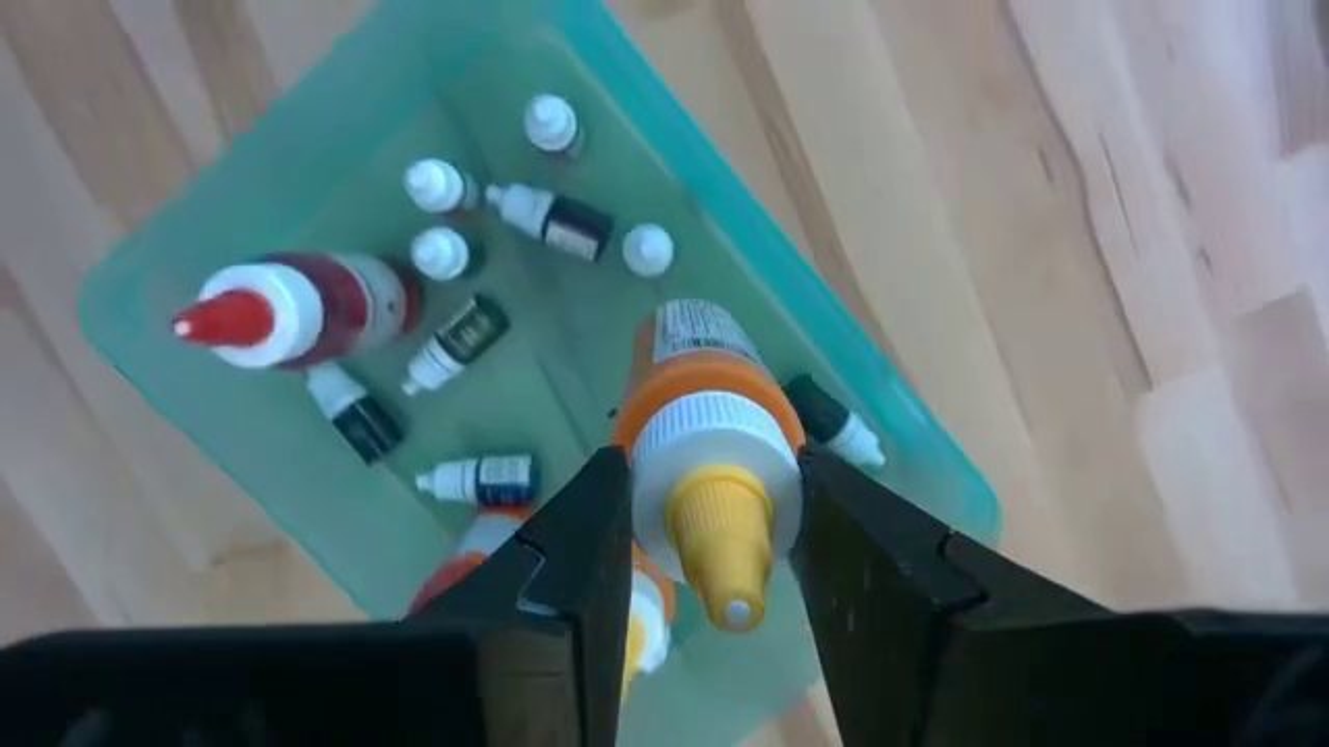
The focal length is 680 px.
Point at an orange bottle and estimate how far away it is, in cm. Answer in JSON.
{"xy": [709, 432], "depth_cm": 9.6}
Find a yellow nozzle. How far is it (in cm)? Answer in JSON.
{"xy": [717, 509], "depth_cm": 9.1}
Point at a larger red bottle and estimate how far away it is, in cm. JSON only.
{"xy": [287, 312], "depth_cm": 17.8}
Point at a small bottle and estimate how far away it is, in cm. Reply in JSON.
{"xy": [561, 220], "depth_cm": 24.9}
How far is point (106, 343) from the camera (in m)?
0.269
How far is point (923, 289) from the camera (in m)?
0.277
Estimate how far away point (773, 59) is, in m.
0.262
